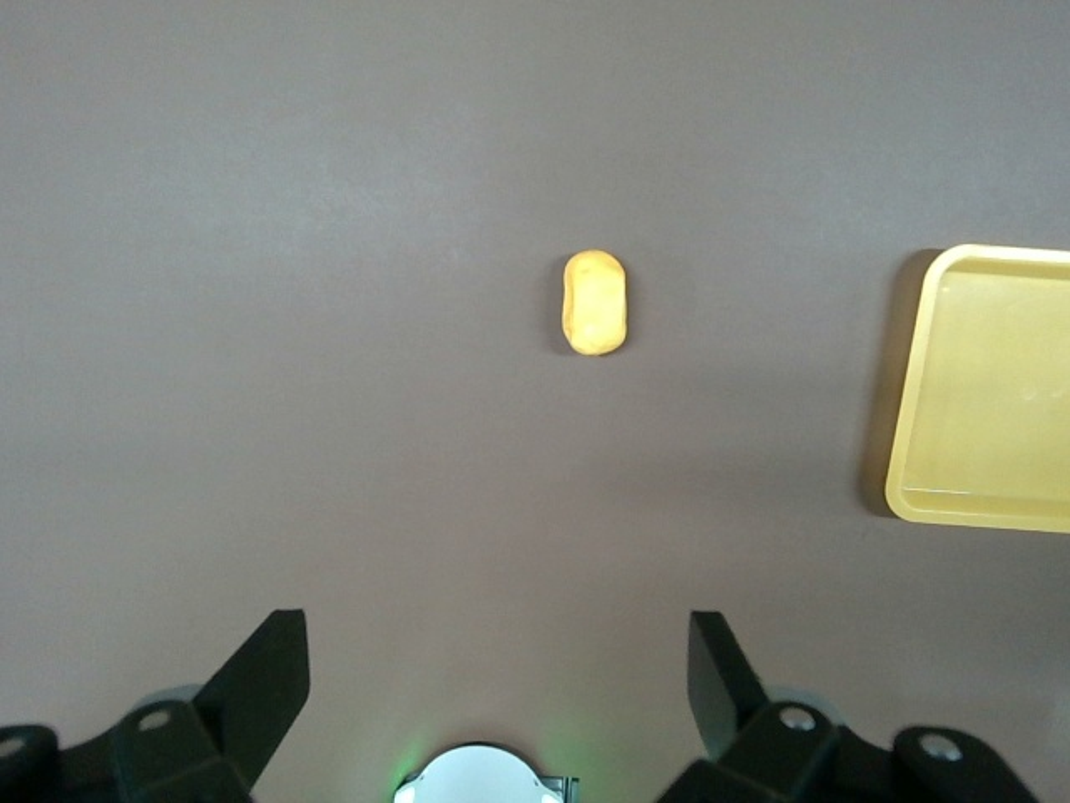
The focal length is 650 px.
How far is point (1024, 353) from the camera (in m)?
0.594
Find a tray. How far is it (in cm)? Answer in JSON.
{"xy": [987, 385], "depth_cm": 60.1}
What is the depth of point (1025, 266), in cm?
56.9
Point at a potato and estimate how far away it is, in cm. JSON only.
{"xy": [596, 303], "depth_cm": 55.5}
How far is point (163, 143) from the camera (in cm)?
58.7
